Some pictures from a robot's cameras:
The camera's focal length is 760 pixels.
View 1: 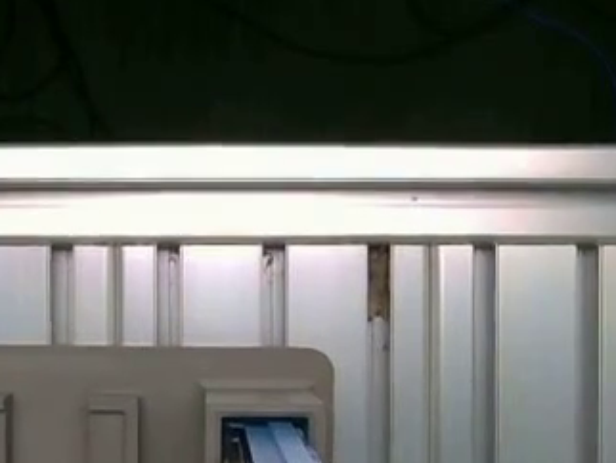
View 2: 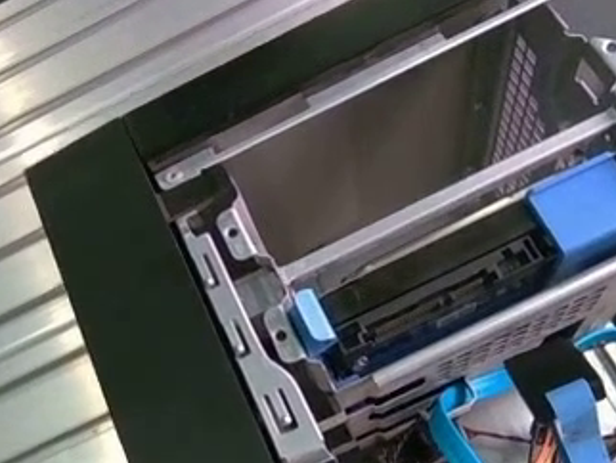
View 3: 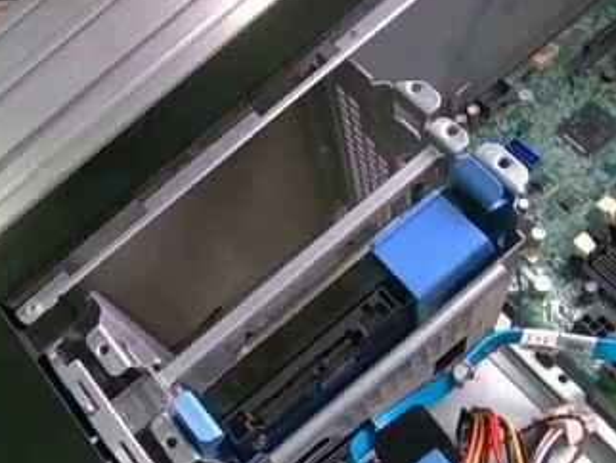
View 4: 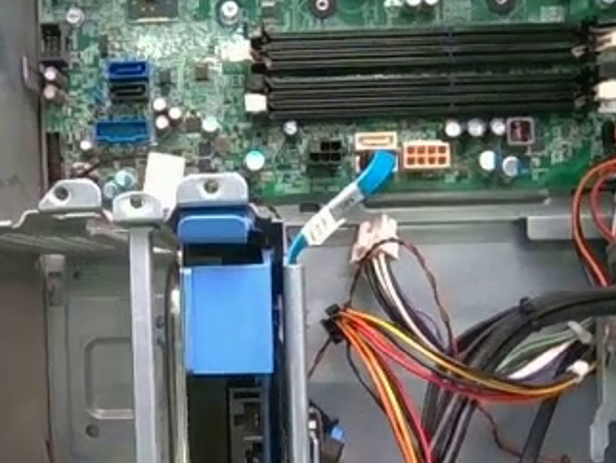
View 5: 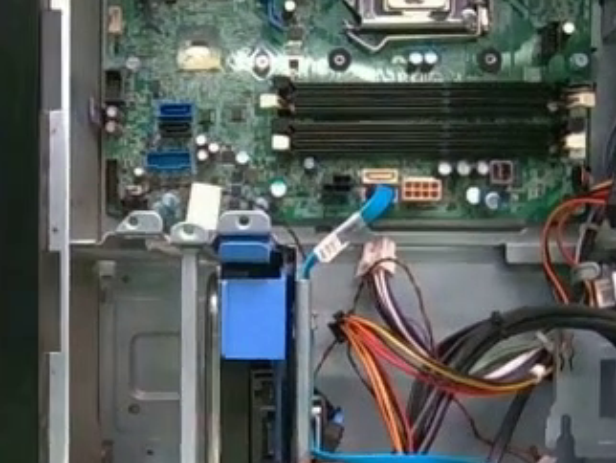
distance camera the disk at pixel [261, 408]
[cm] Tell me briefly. 25.0 cm, roughly.
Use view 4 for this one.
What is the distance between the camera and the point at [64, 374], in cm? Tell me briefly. I'd estimate 32.7 cm.
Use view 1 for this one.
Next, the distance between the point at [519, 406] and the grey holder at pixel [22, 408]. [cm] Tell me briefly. Roughly 18.6 cm in a straight line.
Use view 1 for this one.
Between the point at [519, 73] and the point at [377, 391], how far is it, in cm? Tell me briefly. ~96.7 cm
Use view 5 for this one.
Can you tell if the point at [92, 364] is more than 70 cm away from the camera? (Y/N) N.
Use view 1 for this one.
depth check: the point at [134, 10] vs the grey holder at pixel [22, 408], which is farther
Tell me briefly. The point at [134, 10], by depth.
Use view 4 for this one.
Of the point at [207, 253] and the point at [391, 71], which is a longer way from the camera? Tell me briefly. The point at [391, 71] sits farther back.
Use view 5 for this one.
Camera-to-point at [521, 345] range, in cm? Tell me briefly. 38.9 cm from the camera.
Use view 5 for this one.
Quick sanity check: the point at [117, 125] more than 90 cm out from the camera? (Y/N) N.
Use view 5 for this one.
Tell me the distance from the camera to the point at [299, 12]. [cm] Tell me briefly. The depth is 40.2 cm.
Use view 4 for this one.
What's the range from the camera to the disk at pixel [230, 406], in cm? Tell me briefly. Close to 18.5 cm.
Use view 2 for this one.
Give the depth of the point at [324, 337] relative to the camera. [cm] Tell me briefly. Estimated at 20.8 cm.
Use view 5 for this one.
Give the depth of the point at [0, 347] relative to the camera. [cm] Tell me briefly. Roughly 22.6 cm from the viewpoint.
